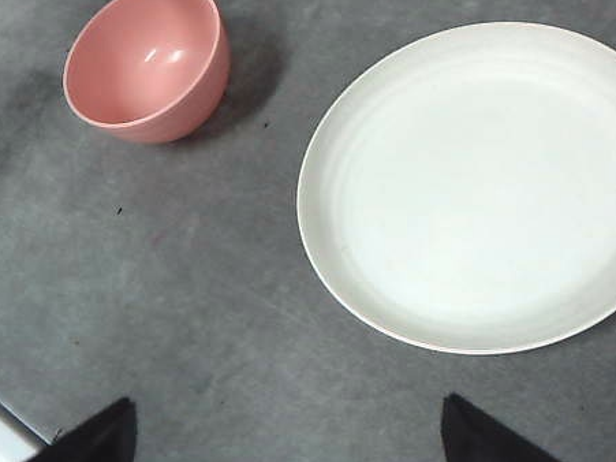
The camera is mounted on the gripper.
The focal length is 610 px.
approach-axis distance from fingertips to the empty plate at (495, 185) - 24 centimetres
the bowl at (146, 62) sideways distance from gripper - left 11 centimetres
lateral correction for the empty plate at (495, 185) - right 12 centimetres
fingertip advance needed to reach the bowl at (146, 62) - 39 centimetres
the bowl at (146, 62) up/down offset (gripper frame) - up 5 centimetres
